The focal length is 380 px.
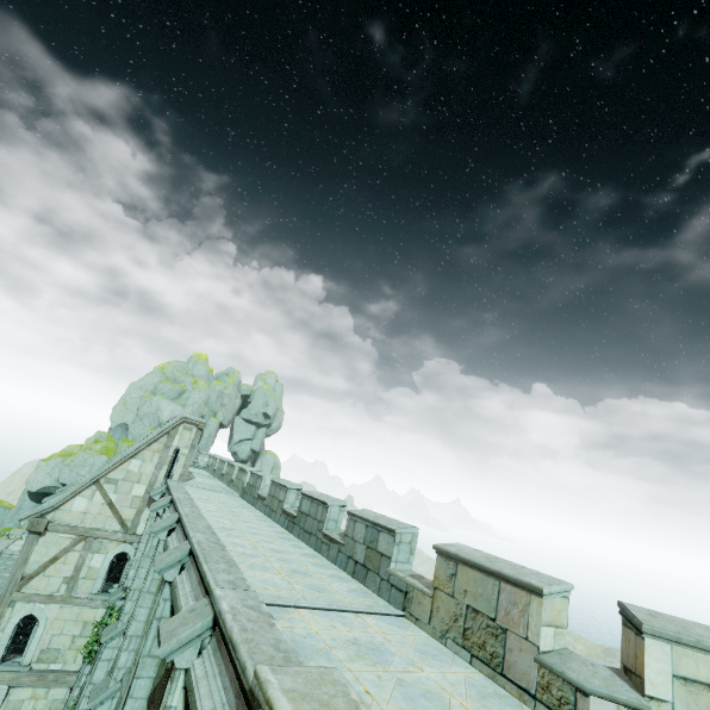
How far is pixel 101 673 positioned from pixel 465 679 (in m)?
14.8

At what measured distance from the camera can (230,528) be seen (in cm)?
1142

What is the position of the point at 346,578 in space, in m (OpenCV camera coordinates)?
(-0.23, 5.42, 9.01)

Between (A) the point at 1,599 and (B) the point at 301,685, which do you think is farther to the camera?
(A) the point at 1,599

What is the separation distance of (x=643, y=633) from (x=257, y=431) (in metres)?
52.1

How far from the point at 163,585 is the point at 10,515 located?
3262 cm

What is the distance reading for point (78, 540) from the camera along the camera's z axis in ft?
55.6

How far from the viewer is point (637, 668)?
4739mm

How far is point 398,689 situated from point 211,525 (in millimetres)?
8065

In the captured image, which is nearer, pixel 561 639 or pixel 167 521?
pixel 561 639

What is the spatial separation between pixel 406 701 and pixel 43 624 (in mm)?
19655

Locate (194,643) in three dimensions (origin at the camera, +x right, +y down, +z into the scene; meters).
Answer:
(-2.37, 4.31, 5.50)

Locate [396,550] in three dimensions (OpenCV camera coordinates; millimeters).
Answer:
(890, 4404, 8360)

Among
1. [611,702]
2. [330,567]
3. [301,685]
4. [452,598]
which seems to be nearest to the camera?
[301,685]

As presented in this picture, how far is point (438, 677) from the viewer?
5222 mm

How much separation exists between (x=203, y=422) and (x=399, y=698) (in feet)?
59.1

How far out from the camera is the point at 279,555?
9565mm

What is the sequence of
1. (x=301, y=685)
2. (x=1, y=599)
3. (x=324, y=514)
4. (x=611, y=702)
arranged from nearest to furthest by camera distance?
(x=301, y=685) < (x=611, y=702) < (x=324, y=514) < (x=1, y=599)

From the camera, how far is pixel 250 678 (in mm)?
3825

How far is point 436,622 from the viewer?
6721 mm

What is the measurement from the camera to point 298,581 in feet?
25.5

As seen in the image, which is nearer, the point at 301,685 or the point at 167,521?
the point at 301,685

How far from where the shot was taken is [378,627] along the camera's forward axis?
21.4 ft
